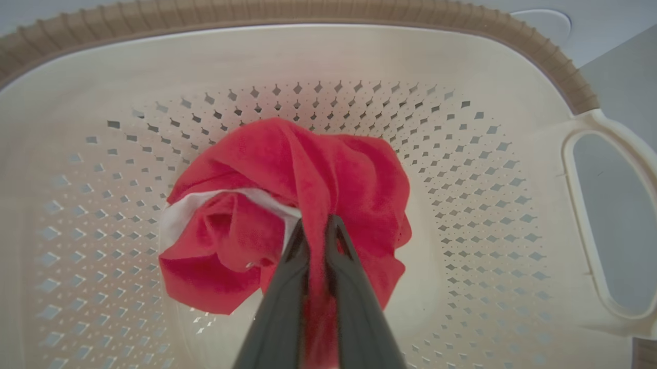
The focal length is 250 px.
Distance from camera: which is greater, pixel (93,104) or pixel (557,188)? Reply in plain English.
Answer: Pixel (557,188) is further away.
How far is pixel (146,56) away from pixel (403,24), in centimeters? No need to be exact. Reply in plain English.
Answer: About 14 cm, straight-line.
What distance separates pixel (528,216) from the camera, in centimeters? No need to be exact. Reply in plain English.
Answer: About 17 cm from the camera.
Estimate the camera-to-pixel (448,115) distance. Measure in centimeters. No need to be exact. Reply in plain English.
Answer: I'd estimate 19 cm.
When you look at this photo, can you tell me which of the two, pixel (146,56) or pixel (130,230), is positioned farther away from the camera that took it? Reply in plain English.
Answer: Probably pixel (130,230).
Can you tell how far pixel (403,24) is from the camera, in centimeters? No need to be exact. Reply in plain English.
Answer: It's about 14 cm away.
